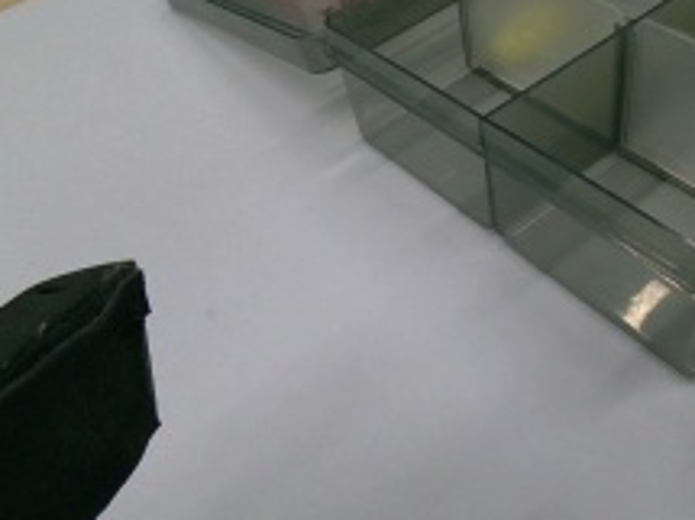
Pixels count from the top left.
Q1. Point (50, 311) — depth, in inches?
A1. 3.0 in

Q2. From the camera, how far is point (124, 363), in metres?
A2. 0.083 m

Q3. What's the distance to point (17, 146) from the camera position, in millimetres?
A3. 262 mm

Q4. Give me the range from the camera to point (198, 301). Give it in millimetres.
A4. 193 mm

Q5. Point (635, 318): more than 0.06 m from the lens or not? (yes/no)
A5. yes

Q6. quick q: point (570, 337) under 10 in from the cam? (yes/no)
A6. yes

